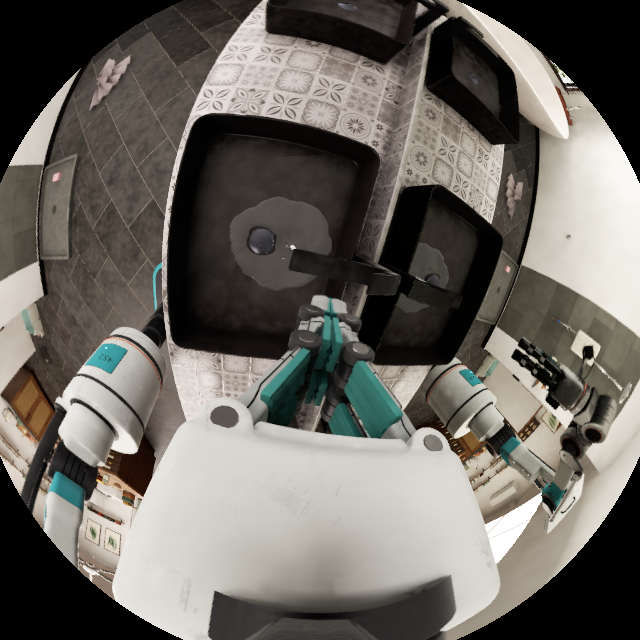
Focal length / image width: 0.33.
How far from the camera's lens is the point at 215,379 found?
680 millimetres

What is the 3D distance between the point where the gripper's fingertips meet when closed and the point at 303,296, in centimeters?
43.6

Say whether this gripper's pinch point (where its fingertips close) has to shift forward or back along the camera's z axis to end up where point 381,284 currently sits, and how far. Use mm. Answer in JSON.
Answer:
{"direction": "forward", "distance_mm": 181}

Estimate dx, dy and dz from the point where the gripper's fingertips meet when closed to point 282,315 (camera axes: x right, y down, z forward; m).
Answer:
(-0.108, -0.024, 0.440)

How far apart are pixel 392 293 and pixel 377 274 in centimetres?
8.2

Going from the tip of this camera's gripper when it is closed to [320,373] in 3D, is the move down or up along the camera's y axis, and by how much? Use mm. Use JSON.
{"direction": "down", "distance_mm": 20}

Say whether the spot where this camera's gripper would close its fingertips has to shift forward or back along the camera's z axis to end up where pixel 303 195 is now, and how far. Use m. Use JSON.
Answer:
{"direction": "forward", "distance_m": 0.299}

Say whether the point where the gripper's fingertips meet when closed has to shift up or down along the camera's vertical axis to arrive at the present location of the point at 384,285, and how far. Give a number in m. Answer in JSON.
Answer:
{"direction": "up", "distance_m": 0.069}

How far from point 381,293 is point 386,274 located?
0.110 feet

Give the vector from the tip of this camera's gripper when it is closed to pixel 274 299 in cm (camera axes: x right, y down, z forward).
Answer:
(-12.6, -6.8, 41.2)

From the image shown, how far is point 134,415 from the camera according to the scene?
1.227ft

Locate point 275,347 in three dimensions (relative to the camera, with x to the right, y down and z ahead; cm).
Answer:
(-12.2, 7.5, 56.1)

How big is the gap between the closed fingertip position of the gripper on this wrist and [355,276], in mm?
244

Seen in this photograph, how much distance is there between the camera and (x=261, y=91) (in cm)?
29.4

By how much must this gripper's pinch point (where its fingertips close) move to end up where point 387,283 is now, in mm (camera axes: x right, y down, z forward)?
(114, -74, 193)

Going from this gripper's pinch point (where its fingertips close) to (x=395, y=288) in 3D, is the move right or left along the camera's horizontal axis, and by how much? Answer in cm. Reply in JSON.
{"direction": "right", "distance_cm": 14.0}

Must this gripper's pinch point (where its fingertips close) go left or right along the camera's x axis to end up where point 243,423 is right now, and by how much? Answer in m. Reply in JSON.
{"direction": "left", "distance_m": 0.021}

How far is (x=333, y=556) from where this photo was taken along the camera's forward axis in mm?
20

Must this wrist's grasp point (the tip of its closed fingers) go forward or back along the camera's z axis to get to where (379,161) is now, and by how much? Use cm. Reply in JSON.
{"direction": "forward", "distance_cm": 19.6}

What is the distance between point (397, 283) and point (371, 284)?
8.8 cm
